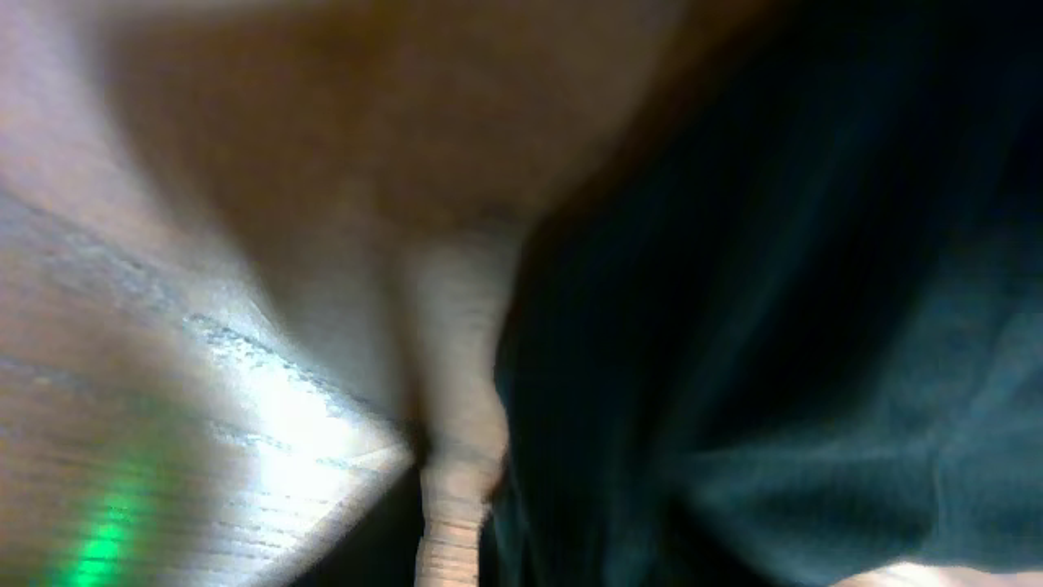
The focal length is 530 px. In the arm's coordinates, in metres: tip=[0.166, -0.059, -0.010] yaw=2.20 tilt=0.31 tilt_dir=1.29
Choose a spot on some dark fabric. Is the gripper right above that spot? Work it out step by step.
Dark fabric: at (770, 361)
Going straight down, the gripper lands at: (519, 481)
Offset right in the picture ≈ 0.037 m
Offset up in the picture ≈ 0.029 m
Picture right, in the arm's axes = (cos(yaw), sin(yaw)) = (cos(2.20), sin(2.20)) = (-0.589, 0.808)
Picture up, in the arm's axes = (-sin(yaw), cos(yaw)) = (-0.808, -0.589)
Move = offset right * picture right + offset up * picture up = 0.037 * (-0.589, 0.808) + 0.029 * (-0.808, -0.589) = (-0.045, 0.013) m
Goal = tip + move = (0.166, -0.059) + (-0.045, 0.013) = (0.121, -0.046) m
Distance to move = sqrt((-0.045)^2 + 0.013^2) = 0.047 m
Lined up (within 0.02 m)? 0.047 >= 0.02, so no
